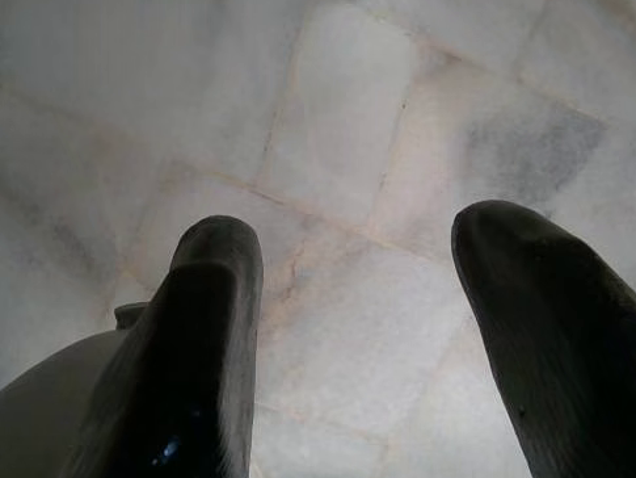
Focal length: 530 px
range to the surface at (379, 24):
662 mm
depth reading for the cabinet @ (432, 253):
Not in this picture
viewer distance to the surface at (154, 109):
634 mm
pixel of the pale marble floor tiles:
(331, 117)
